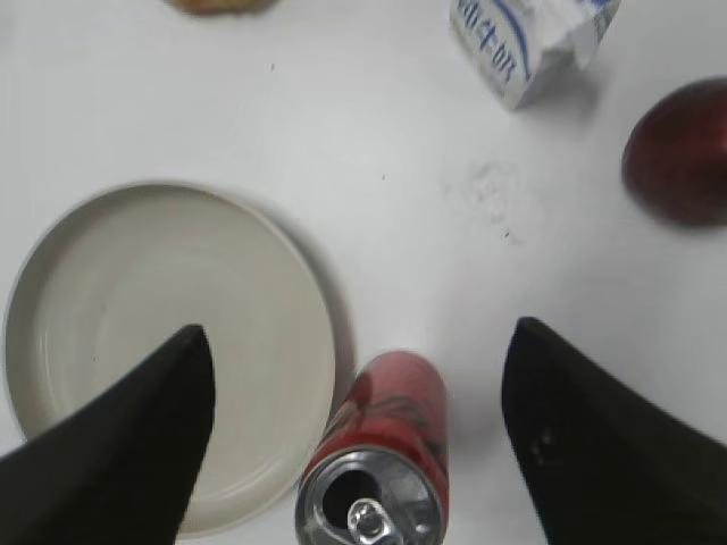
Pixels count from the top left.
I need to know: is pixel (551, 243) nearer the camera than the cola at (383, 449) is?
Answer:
No.
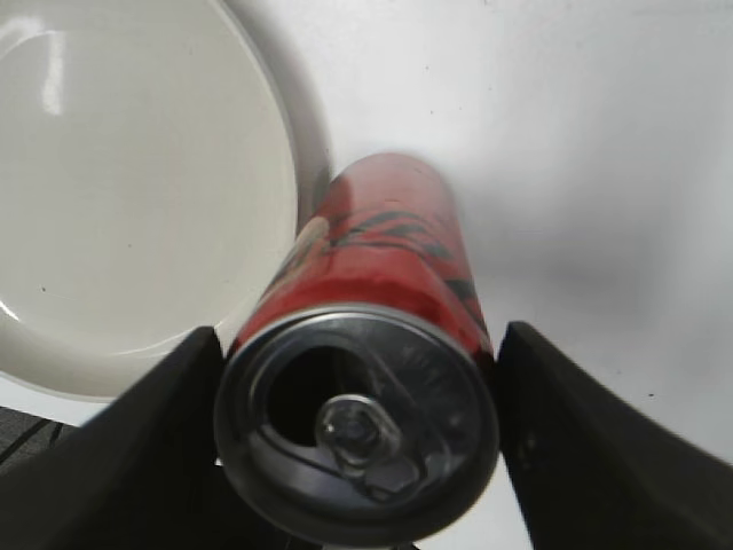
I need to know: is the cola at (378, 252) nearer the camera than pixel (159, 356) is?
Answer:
Yes.
